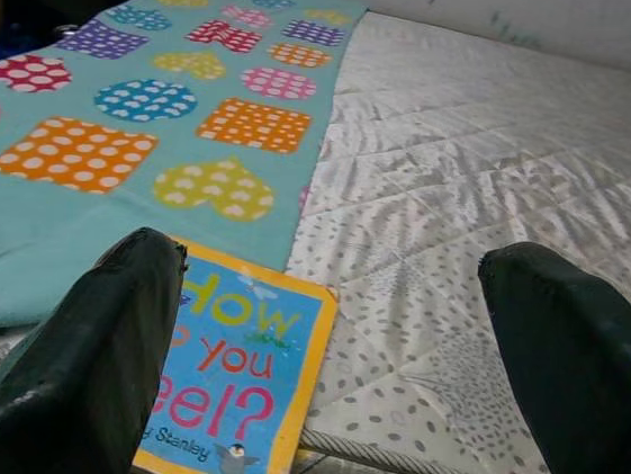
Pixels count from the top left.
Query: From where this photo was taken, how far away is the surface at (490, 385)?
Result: 36.0 centimetres
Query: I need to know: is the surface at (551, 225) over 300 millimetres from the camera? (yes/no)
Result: Yes
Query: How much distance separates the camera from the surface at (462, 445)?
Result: 31.6 centimetres
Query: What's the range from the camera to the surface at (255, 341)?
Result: 33.7 centimetres
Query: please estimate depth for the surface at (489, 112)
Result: 86.0 centimetres
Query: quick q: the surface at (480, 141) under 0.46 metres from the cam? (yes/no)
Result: No
